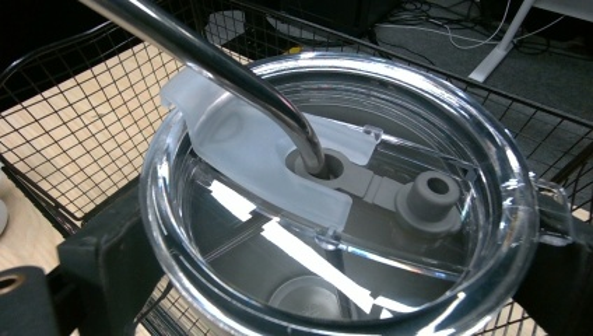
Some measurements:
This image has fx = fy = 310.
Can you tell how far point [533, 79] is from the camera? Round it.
Looks like 147 cm.

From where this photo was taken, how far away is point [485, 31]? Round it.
It's 172 cm away.

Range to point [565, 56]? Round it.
Its depth is about 159 cm.

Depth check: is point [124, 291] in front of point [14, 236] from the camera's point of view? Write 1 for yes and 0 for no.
1

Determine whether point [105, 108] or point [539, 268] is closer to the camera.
Going with point [539, 268].

